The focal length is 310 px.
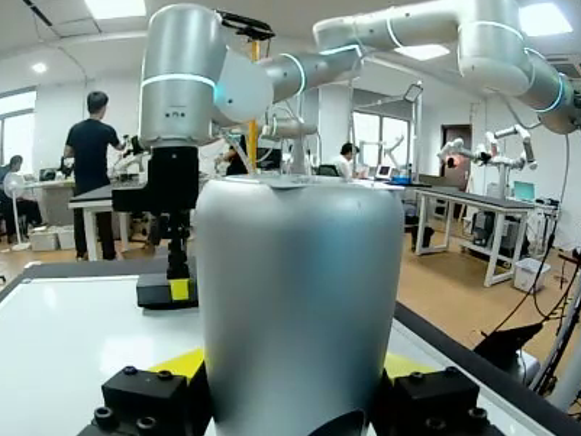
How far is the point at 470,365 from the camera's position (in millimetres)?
268

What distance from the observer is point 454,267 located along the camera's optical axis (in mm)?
2857

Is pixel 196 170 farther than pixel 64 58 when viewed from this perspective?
No

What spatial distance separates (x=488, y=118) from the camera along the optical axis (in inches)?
184.53

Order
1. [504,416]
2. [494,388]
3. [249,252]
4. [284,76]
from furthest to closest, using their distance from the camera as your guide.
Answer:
1. [284,76]
2. [494,388]
3. [504,416]
4. [249,252]

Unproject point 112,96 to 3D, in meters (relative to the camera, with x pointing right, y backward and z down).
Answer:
(-2.921, -4.154, -2.062)

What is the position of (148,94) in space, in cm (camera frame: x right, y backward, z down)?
(-17.0, -32.1, -15.2)

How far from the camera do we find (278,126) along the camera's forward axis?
2.01 meters

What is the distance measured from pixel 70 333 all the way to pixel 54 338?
2.3 centimetres

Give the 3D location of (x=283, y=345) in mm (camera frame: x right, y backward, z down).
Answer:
(-2, -69, 31)

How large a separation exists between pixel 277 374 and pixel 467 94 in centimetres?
642.8

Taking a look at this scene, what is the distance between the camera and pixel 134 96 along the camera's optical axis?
4.27 m

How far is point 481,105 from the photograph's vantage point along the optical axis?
478.3 cm

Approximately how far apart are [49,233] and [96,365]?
3.65m

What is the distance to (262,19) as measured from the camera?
9.918 feet

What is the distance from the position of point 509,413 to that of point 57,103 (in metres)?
6.00

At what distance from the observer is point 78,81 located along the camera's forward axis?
3912 millimetres

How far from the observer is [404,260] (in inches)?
121.08

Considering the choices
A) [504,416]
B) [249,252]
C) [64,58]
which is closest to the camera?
[249,252]

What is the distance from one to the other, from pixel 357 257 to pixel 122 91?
5.40 meters

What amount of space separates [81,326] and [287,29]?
12.834ft

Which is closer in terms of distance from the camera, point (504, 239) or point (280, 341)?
point (280, 341)

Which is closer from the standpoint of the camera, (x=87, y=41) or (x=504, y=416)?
(x=504, y=416)
